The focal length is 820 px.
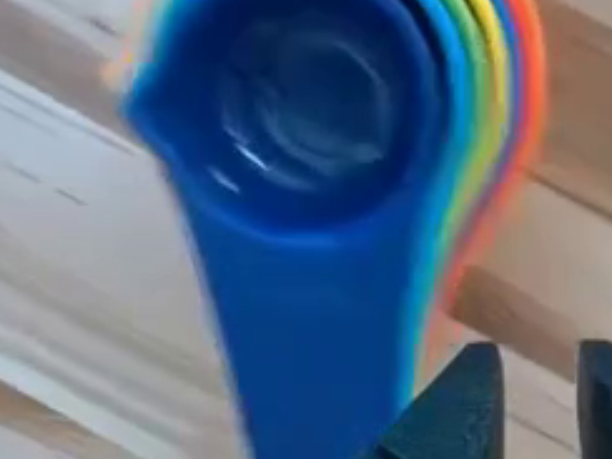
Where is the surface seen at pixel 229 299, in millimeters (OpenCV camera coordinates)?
(-14, 14, 165)

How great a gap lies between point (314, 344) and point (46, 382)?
134 mm

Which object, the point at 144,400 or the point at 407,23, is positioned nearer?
the point at 407,23

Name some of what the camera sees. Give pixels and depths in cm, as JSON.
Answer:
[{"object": "measuring cups", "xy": [317, 84], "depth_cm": 16.2}]

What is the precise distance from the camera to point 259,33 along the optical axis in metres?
0.16

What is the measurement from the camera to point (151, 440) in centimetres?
26.0

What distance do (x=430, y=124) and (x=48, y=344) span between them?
16.3 cm

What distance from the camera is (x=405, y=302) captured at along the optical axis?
153 millimetres

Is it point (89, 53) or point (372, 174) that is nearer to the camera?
point (372, 174)

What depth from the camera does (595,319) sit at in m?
0.21

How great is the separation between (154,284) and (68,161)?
0.139 ft

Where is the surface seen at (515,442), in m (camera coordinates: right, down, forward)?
(0.059, 0.060, 0.223)

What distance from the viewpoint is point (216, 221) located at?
0.16 metres

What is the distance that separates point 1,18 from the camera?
0.25 meters

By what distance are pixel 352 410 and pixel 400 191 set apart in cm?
4.7

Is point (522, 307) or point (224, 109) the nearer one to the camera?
point (224, 109)

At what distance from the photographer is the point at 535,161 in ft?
0.68

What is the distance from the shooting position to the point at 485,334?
220mm
